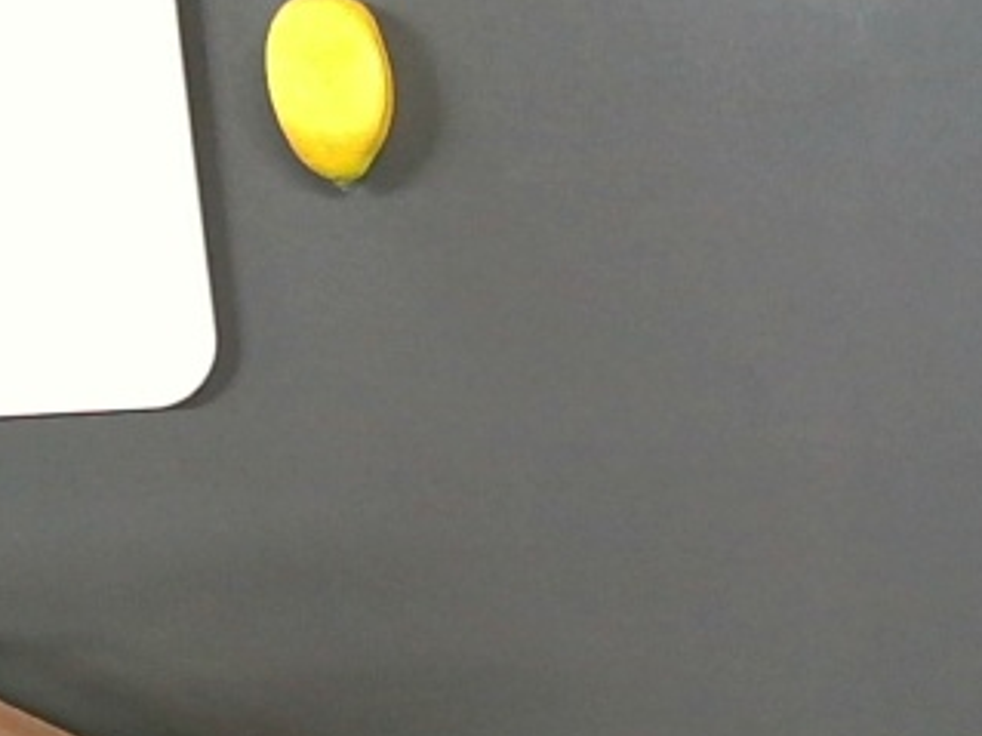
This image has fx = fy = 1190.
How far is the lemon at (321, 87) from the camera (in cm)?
53.2
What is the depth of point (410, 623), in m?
0.627
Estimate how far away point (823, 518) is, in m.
0.624
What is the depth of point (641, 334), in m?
0.600
